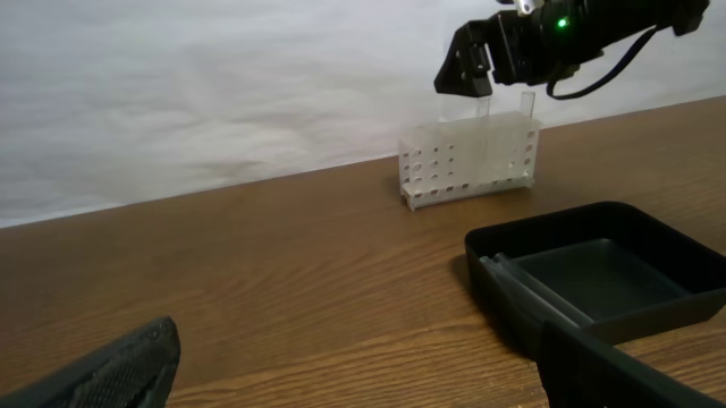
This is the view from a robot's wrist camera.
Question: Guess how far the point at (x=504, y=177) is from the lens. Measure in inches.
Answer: 19.6

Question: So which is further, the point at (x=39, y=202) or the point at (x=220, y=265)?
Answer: point at (x=39, y=202)

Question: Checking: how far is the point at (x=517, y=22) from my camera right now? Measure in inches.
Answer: 12.8

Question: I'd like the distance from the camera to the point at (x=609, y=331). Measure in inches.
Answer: 10.6

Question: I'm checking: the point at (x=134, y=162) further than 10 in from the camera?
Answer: Yep

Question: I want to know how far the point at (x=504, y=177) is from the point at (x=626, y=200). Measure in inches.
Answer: 5.8

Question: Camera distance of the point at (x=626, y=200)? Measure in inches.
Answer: 17.9

